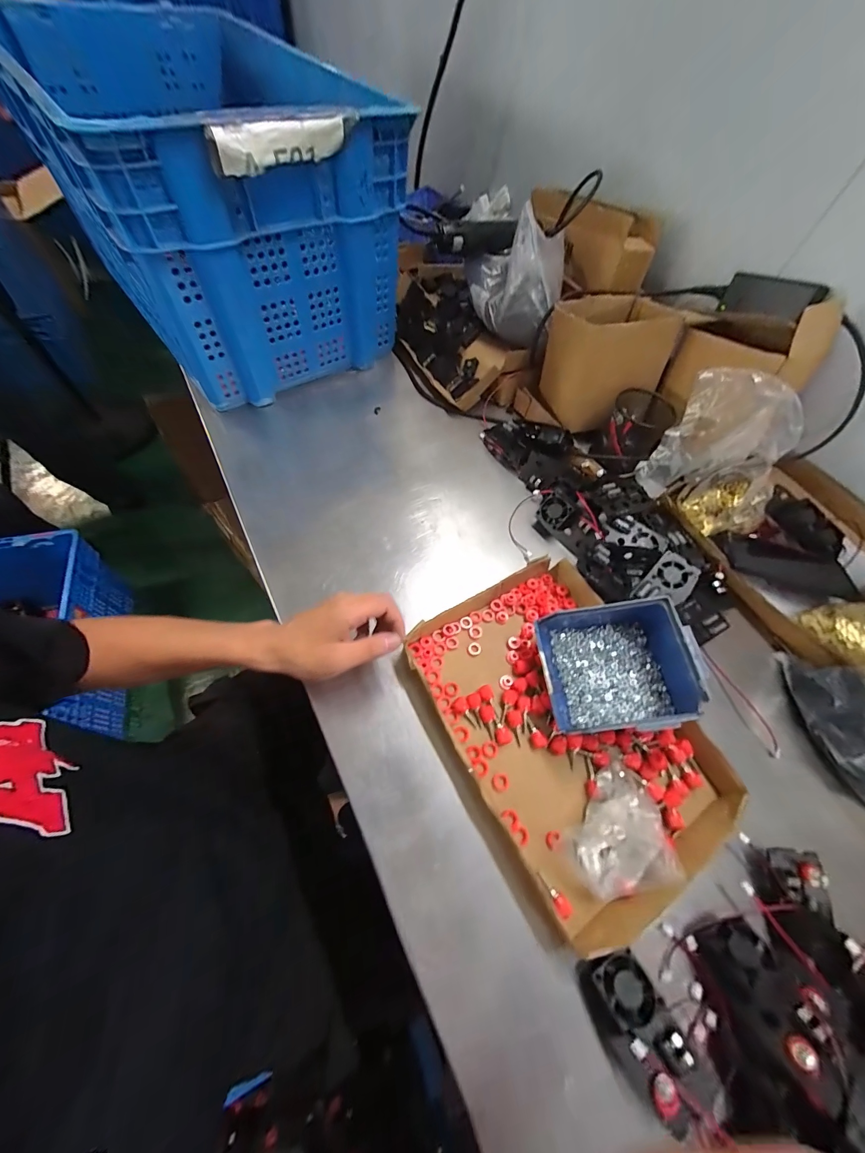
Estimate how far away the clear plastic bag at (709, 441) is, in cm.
51.6
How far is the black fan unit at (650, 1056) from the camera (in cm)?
28.7
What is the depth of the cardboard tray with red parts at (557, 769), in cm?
39.8
